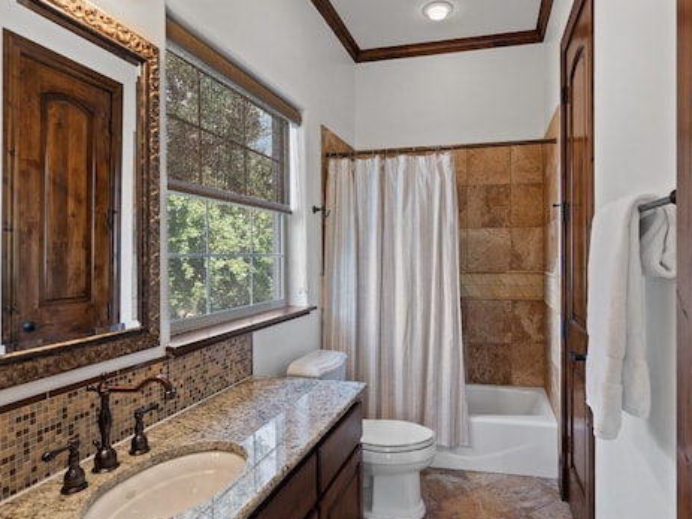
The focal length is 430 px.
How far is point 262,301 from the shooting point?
7.59 ft

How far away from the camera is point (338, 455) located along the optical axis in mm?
1526

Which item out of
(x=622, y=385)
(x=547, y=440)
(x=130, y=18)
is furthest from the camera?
(x=547, y=440)

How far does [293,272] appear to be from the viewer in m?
2.54

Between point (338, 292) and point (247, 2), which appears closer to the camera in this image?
point (247, 2)

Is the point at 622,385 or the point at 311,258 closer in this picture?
the point at 622,385

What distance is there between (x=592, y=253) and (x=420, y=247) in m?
1.59

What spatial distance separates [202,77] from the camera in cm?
183

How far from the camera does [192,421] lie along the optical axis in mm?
1469

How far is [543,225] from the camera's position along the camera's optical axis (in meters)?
2.89

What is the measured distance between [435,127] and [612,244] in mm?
2456

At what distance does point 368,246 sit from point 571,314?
1.25m

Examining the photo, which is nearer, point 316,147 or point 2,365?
point 2,365

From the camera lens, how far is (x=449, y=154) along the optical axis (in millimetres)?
2607

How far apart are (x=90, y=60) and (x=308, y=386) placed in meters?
1.30

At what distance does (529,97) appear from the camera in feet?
9.78

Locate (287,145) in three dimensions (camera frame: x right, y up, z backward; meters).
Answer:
(-0.32, 0.64, -2.50)

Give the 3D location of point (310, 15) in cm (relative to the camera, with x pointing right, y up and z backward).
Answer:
(-20, 143, -259)

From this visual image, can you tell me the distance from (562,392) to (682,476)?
72.1 inches

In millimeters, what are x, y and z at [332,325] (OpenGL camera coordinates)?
(-72, -411, -2736)

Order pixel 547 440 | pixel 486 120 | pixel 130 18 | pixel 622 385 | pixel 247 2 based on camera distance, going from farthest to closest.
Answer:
pixel 486 120 > pixel 547 440 > pixel 247 2 > pixel 130 18 > pixel 622 385

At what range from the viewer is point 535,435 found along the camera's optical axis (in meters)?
2.45

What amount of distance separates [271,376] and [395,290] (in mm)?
955
